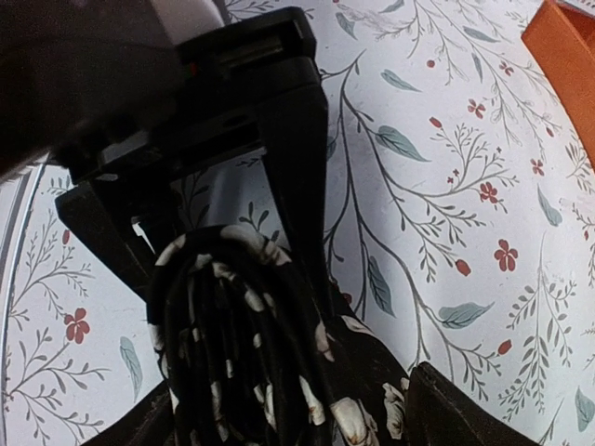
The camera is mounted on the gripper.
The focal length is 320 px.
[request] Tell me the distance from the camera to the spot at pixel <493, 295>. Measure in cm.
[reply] 13.7
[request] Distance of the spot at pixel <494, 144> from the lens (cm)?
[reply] 16.3
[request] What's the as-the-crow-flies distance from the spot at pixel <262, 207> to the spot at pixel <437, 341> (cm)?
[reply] 10.4
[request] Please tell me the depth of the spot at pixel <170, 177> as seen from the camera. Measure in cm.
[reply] 12.7
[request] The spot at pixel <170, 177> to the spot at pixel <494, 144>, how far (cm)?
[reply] 17.8
